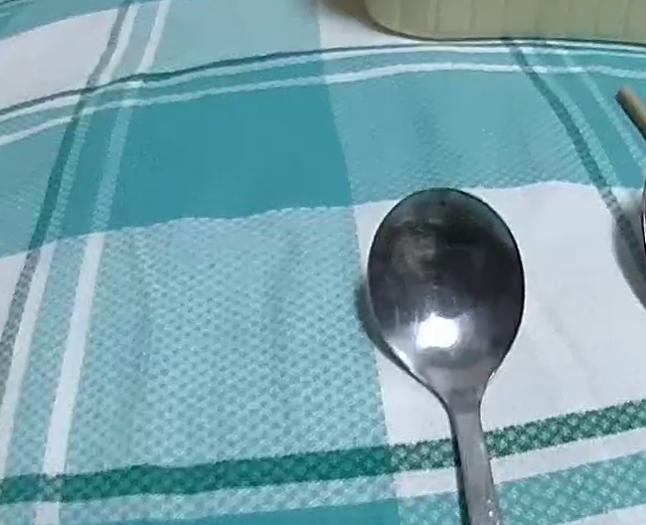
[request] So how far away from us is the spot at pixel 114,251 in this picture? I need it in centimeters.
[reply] Depth: 16.7 centimeters.
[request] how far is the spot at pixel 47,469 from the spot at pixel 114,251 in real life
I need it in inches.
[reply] That's roughly 2.6 inches.
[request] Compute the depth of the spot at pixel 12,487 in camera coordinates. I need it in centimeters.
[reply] I'd estimate 11.9 centimeters.
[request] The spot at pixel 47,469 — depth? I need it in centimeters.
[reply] Its depth is about 12.1 centimeters.
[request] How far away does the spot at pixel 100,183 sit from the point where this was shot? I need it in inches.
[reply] Close to 7.5 inches.
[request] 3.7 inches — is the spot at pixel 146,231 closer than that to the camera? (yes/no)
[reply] no
